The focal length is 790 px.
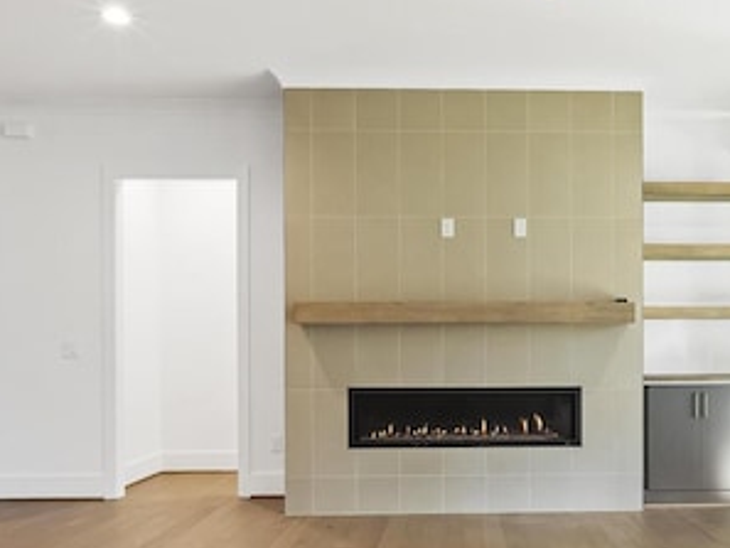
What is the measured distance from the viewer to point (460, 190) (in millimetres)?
4950

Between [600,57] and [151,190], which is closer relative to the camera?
[600,57]

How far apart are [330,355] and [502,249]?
125 cm

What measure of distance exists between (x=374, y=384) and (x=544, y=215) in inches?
58.6

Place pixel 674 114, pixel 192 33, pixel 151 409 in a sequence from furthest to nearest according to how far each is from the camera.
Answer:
1. pixel 151 409
2. pixel 674 114
3. pixel 192 33

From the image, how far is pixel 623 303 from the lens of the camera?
4.59 meters

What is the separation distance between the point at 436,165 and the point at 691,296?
202cm

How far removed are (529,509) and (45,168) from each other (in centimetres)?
402

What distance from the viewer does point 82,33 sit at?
4.61 metres

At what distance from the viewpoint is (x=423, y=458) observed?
4.83m

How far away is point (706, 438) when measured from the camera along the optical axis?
4.73m

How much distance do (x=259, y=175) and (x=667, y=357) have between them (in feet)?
10.2

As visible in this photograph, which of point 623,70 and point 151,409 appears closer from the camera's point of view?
point 623,70

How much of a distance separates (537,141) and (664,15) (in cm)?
119

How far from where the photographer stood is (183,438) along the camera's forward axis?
6.95 m

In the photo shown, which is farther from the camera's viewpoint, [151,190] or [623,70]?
[151,190]

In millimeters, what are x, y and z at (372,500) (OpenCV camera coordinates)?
(54, 1395, 4831)

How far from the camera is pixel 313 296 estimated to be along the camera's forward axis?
16.3 ft

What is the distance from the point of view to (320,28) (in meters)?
4.34

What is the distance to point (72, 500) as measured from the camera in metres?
5.67

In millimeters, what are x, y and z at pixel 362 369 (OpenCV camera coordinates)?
(0, 598, 4916)

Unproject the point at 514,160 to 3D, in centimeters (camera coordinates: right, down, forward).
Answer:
(95, -70, 494)

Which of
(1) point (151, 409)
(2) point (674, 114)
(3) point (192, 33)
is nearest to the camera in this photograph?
(3) point (192, 33)
